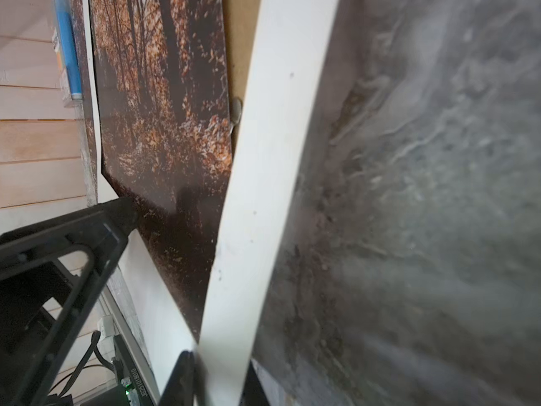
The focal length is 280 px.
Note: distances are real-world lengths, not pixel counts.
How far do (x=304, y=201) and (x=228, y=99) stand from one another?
4.6 cm

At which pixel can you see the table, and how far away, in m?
(437,219), 0.068 m

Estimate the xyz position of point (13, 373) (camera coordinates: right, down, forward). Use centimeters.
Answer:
(-9.3, 5.9, 8.4)

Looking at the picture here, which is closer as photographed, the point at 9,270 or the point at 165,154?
the point at 9,270

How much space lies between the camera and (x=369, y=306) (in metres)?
0.082

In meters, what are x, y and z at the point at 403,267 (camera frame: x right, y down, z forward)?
(0.030, 0.014, 0.074)

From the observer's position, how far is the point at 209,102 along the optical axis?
11.1 centimetres

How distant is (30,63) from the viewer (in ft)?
1.293

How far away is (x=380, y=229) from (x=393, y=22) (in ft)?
0.143

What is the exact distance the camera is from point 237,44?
97 millimetres

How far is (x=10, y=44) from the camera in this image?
37.1cm

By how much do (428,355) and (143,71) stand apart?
175 mm

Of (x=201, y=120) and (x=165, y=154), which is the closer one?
(x=201, y=120)

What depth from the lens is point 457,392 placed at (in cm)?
7.1

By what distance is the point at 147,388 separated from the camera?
0.290m

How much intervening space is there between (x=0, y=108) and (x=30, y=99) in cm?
4.7

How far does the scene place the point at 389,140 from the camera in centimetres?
7.2

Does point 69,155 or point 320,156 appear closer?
point 320,156
